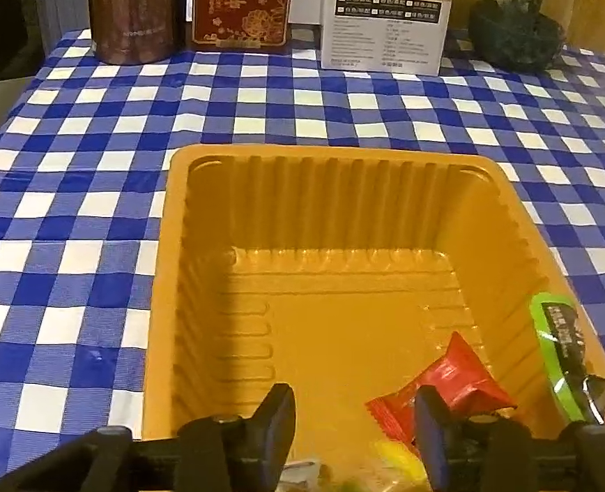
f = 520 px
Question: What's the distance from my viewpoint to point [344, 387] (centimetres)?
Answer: 27 cm, roughly.

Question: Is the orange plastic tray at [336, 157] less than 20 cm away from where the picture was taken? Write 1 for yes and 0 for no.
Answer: 0

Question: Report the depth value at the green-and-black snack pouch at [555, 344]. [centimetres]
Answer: The green-and-black snack pouch at [555, 344] sits about 17 cm away.

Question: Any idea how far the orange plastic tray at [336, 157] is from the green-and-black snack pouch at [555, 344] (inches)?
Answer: About 7 in apart.

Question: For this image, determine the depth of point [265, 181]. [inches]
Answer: Roughly 13 in from the viewpoint.

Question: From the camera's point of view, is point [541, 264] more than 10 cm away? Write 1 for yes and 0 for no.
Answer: 1

